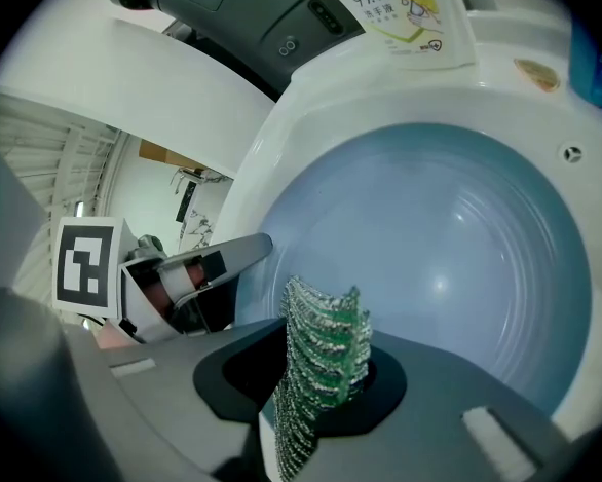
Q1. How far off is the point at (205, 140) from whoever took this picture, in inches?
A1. approx. 12.0 in

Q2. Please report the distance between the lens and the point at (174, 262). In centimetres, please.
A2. approx. 9.2 cm

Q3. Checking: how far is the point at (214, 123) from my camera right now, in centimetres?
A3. approx. 29.9 cm

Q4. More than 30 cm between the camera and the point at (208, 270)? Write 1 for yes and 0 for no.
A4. 0

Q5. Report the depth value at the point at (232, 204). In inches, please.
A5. approx. 8.4 in

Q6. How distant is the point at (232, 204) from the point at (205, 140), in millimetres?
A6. approx. 249 mm

